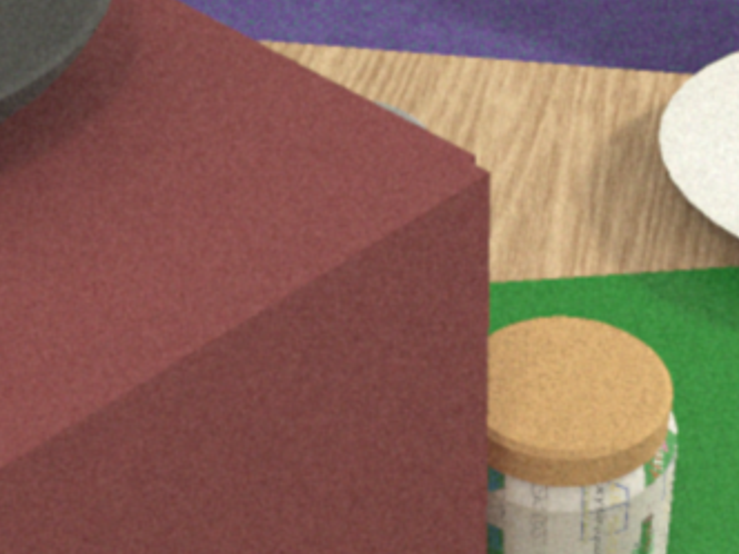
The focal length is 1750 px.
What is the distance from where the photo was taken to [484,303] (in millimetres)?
438

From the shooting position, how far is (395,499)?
0.448 meters

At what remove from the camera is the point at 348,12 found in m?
2.801

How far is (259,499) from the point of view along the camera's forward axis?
1.330ft
